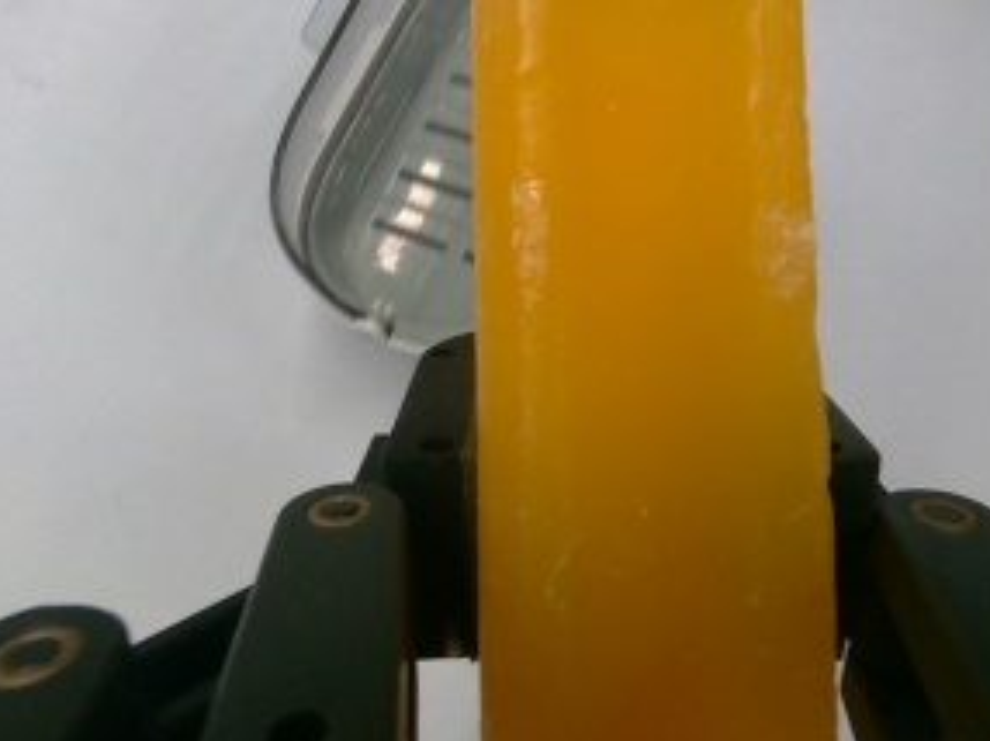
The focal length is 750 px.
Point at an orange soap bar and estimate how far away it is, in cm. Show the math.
Pixel: (659, 562)
Edges: (480, 417), (822, 413)
Apparent size = sqrt((822 - 480)^2 + (417 - 413)^2) = 342 px
Real size: about 3.4 cm
Depth = focal length * real size / apparent size = 750 * 3.4 / 342 = 7.5 cm
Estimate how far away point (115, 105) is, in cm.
24.9
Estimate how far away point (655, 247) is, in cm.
7.4
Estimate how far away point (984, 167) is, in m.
0.24
